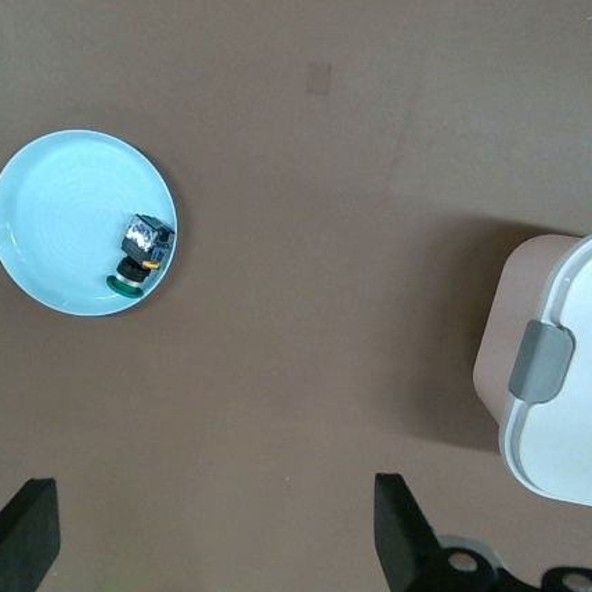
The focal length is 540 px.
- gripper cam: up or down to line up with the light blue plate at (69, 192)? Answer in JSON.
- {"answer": "up"}
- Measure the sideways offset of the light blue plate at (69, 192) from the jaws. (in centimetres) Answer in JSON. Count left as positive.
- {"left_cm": 17.5}
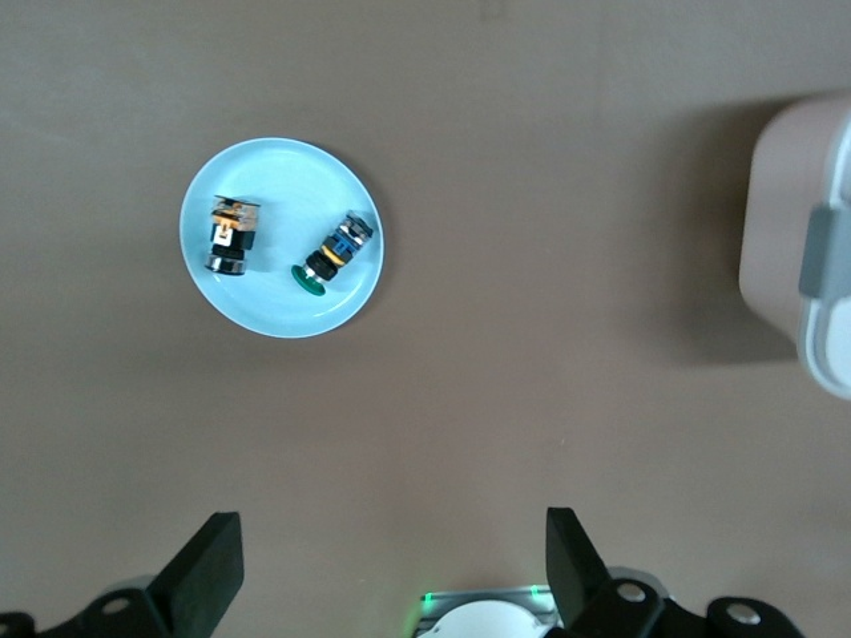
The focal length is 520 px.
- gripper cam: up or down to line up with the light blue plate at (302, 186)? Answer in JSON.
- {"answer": "up"}
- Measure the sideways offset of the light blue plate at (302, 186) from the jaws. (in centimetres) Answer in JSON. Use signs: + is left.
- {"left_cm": 10.6}
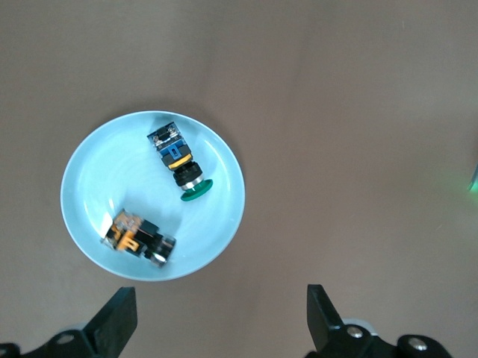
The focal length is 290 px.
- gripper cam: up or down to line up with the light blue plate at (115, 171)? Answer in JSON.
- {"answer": "up"}
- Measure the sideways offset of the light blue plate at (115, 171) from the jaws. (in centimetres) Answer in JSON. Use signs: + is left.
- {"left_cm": 12.1}
